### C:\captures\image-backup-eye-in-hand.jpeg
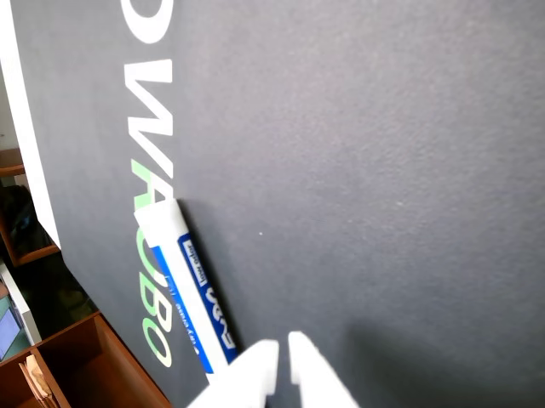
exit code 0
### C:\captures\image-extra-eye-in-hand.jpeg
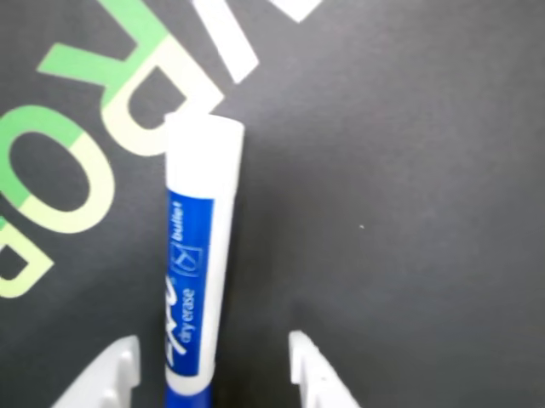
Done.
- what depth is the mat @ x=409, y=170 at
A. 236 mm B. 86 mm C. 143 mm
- B. 86 mm
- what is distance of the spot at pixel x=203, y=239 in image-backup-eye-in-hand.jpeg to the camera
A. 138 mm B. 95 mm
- A. 138 mm
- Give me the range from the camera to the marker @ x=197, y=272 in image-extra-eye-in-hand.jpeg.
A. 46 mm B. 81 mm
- B. 81 mm
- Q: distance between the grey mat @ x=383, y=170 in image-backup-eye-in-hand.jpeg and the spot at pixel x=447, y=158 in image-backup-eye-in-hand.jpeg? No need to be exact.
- 14 mm
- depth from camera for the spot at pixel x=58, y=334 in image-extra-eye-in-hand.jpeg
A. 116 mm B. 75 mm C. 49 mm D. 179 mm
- A. 116 mm
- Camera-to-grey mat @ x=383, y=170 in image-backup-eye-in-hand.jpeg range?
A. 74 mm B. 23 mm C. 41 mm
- A. 74 mm
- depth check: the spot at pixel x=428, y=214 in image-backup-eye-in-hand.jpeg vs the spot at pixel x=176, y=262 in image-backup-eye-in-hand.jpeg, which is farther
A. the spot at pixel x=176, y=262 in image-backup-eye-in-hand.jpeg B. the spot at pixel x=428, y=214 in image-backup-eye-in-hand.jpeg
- A. the spot at pixel x=176, y=262 in image-backup-eye-in-hand.jpeg
